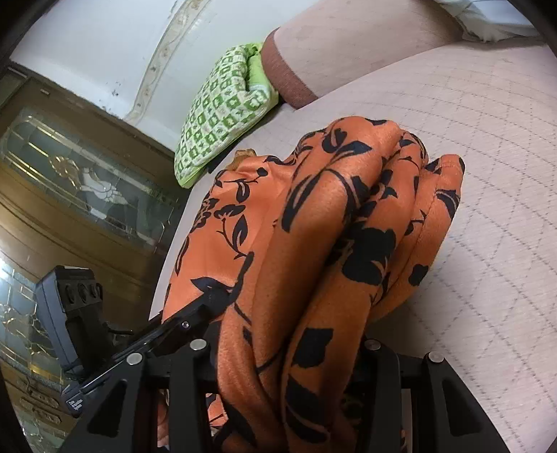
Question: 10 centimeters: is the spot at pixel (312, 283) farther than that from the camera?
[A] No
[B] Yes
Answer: [A]

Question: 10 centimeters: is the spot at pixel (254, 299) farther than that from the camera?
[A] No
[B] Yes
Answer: [A]

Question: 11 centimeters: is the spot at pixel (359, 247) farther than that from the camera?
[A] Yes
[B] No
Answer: [B]

